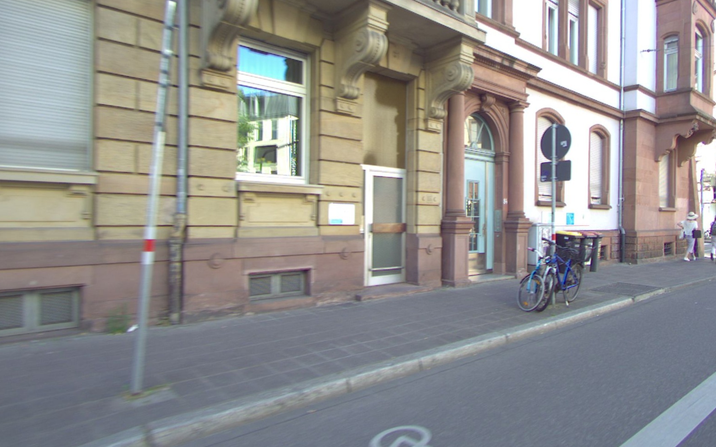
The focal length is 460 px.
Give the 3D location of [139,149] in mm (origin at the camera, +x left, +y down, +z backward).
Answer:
(2706, -886, -5758)

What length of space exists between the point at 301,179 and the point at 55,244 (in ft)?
11.3

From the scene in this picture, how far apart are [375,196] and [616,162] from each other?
10212mm

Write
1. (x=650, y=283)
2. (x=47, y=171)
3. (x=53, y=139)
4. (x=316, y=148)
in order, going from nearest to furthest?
(x=47, y=171) < (x=53, y=139) < (x=316, y=148) < (x=650, y=283)

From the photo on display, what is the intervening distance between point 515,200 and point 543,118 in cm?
303

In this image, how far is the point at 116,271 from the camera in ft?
18.4

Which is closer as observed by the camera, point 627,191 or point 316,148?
point 316,148

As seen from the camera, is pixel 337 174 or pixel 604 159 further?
pixel 604 159

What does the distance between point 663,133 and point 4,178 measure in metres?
17.6

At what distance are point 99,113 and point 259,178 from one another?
2.24 m

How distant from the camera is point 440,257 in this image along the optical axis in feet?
29.1

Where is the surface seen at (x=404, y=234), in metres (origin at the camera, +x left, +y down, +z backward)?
(-0.91, 0.21, -8.78)

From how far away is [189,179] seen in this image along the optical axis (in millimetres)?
6007

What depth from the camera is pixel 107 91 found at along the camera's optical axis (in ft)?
18.1

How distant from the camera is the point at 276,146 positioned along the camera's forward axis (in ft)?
28.2

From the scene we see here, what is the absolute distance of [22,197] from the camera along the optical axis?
5.09 meters

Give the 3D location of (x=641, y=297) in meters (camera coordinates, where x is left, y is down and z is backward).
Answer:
(-5.38, 1.35, -8.40)

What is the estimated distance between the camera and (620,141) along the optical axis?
1451cm

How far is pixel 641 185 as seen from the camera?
47.0 ft

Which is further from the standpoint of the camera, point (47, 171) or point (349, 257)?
point (349, 257)

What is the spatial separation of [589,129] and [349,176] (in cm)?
908

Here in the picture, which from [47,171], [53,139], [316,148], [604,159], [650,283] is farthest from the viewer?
[604,159]

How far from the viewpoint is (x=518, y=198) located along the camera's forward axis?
10.4m
